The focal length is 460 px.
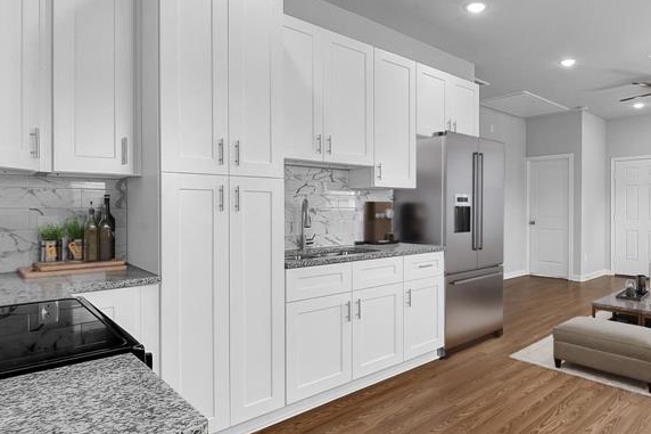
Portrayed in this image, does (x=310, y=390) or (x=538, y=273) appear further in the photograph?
(x=538, y=273)

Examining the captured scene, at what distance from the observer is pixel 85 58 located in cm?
250

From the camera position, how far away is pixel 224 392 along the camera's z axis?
2493 millimetres

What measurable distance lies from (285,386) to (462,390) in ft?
3.86

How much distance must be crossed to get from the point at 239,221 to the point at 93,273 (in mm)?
699

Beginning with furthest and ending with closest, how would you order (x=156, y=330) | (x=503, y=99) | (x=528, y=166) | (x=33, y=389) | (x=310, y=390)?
(x=528, y=166) → (x=503, y=99) → (x=310, y=390) → (x=156, y=330) → (x=33, y=389)

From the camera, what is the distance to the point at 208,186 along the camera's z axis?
8.13 ft

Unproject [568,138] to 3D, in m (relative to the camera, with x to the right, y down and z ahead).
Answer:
(4.04, -1.30, 6.85)

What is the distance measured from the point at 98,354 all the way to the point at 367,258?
7.00 feet

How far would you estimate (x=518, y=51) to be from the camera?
4.47m

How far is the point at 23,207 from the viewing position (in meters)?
2.68

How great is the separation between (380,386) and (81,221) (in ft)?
6.70

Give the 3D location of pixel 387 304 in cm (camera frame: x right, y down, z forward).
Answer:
(46, 62, 318)

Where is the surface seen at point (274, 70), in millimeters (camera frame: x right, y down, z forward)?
(-247, -823, 2664)

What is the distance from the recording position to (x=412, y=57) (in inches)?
174

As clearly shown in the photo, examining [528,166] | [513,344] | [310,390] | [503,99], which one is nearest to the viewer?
[310,390]

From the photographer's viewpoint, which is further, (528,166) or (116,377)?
(528,166)

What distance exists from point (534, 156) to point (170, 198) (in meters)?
6.69

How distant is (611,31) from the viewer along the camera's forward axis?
12.3ft

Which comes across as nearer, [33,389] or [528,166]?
[33,389]

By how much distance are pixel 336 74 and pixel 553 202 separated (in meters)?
5.47

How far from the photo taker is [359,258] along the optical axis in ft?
9.84

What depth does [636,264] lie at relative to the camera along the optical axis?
6899 mm
